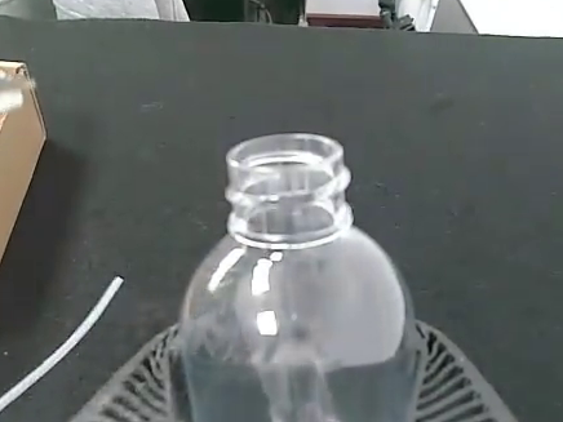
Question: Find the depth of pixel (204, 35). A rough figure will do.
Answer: 0.44 m

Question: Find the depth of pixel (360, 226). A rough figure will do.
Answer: 0.31 m

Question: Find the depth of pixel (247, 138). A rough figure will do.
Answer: 0.36 m

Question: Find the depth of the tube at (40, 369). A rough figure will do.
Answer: 0.25 m

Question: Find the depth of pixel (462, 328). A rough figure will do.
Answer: 0.27 m

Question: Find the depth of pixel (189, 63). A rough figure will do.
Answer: 0.42 m

